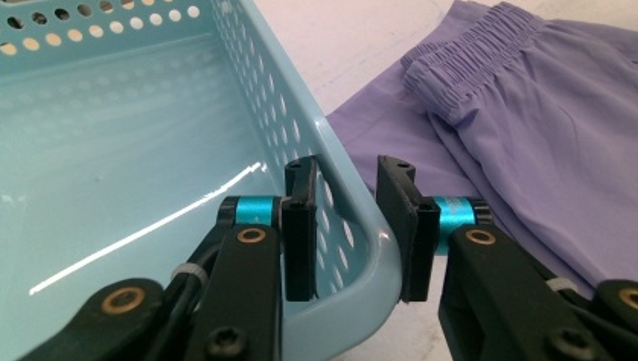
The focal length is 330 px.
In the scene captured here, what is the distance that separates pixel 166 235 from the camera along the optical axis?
18.0 cm

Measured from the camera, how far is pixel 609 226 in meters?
0.163

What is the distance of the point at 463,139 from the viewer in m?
0.186

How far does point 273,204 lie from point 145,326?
0.135 feet

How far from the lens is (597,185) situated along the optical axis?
0.178 meters

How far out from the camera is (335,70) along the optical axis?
0.258 meters

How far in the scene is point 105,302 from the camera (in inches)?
2.20

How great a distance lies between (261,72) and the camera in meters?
0.175

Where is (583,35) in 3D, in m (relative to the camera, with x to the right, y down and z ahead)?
(0.186, -0.102, 0.231)

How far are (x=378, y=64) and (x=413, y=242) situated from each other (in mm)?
216

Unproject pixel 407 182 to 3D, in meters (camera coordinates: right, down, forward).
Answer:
(0.024, 0.000, 0.089)

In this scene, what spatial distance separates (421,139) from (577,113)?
9.5 centimetres

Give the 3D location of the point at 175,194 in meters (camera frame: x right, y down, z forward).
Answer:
(-0.085, 0.008, 0.195)

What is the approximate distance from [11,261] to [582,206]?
0.981ft

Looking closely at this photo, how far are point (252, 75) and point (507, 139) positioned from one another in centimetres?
15.1

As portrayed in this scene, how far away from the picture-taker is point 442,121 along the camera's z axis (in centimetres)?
20.7

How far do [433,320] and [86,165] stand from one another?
0.221m

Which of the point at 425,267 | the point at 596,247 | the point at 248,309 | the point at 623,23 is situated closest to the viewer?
the point at 248,309

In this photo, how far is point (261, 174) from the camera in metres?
0.199

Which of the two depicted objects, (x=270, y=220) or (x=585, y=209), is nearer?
(x=270, y=220)

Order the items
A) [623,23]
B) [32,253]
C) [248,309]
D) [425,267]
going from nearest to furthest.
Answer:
1. [248,309]
2. [425,267]
3. [32,253]
4. [623,23]

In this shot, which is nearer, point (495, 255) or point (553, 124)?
point (495, 255)

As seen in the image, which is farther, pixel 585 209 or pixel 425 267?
pixel 585 209
